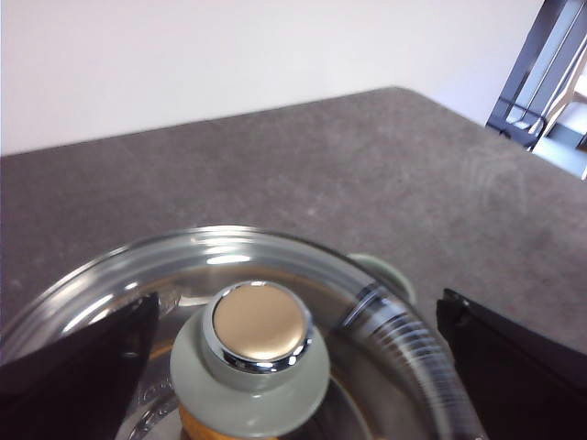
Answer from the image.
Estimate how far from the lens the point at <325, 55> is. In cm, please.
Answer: ~79.8 cm
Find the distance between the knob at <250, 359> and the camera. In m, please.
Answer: ~0.166 m
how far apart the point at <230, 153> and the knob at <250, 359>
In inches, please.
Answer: ~19.7 in
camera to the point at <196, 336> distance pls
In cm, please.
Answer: ~19.3 cm
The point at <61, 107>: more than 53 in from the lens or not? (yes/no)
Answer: No
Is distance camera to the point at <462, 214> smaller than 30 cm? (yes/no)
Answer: No
